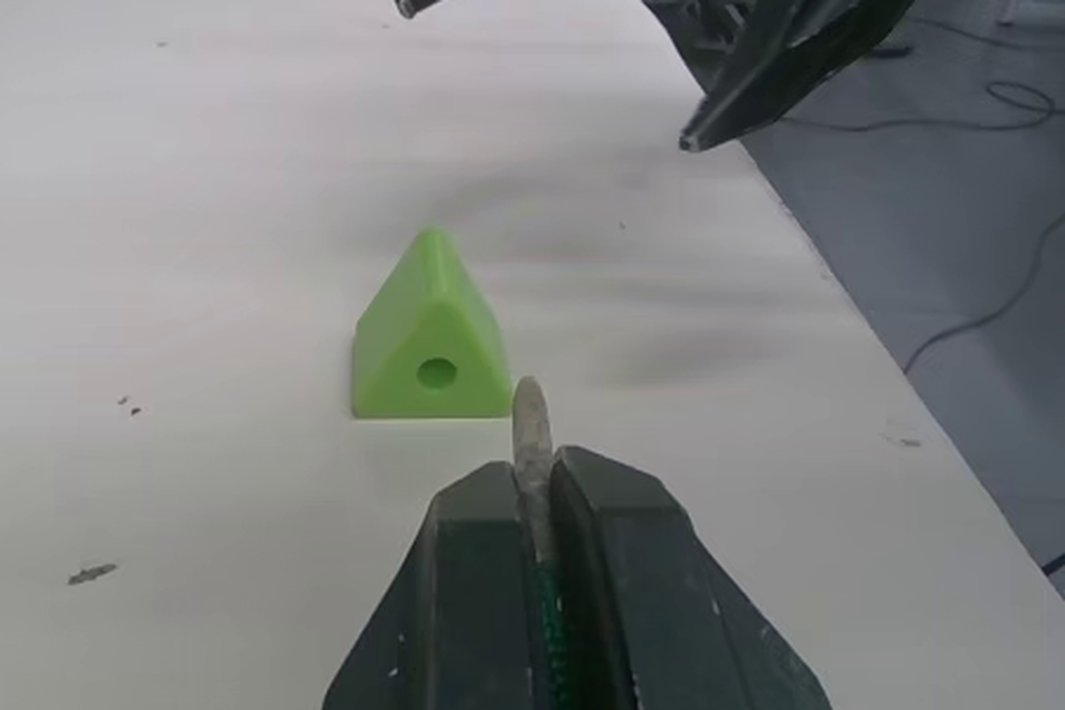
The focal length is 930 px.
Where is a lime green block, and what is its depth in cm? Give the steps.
Pixel: (431, 356)
Endpoints: (431, 229), (431, 417)
Span in pixels = 417 - 229 = 188 px
Actual span ~ 4.0 cm
Depth = focal length * actual span / span in pixels = 930 * 4.0 / 188 = 19.8 cm
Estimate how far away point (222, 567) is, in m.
0.15
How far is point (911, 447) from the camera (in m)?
0.19
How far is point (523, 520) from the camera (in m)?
0.08
